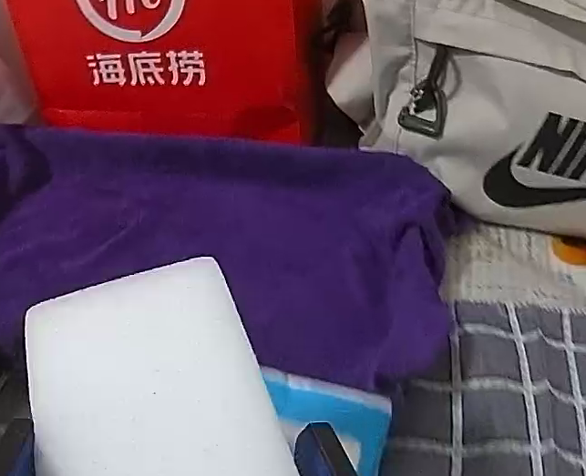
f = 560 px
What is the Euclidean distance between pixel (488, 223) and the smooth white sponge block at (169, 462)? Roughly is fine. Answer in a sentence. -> Measured in 3D, the distance from pixel (488, 223) to the smooth white sponge block at (169, 462) is 36 cm.
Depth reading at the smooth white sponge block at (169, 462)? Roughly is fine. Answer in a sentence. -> Looking through the camera, the smooth white sponge block at (169, 462) is about 10 cm away.
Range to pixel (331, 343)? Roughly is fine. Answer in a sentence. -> From where the picture was taken, pixel (331, 343) is about 31 cm away.
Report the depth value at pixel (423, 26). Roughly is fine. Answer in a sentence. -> The range from the camera to pixel (423, 26) is 35 cm.
